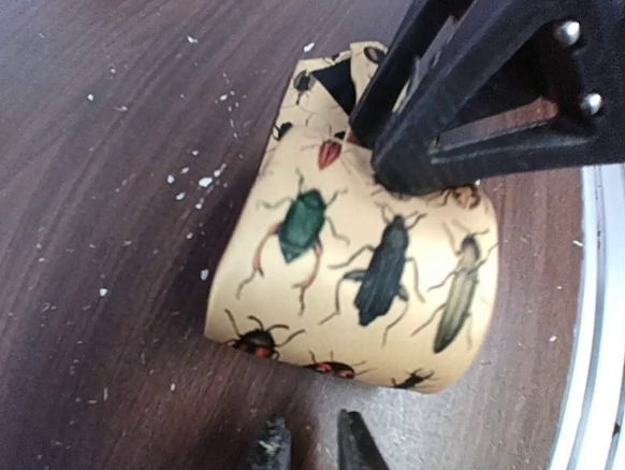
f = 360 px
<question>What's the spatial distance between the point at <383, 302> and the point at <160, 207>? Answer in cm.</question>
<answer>approx 10.3 centimeters</answer>
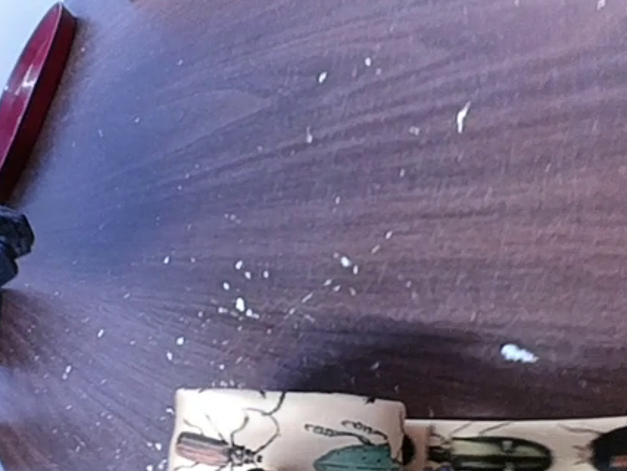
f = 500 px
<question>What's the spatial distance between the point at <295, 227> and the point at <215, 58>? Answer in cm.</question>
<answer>approx 12.6 centimeters</answer>
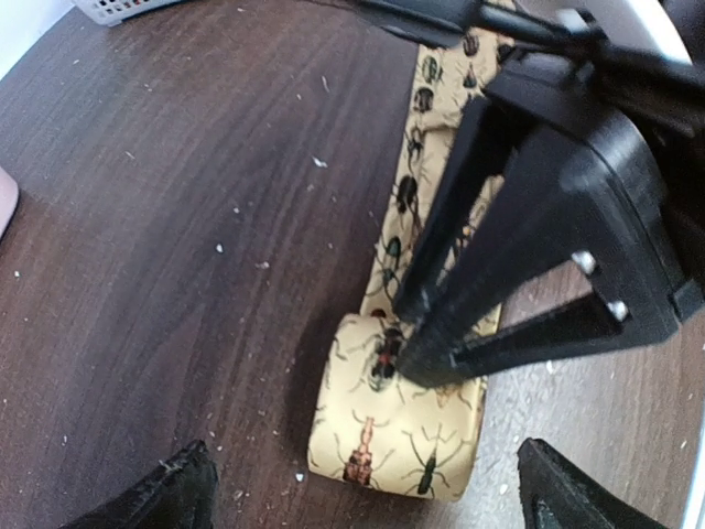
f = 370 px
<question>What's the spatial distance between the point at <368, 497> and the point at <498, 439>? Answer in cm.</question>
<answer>approx 5.9 centimeters</answer>
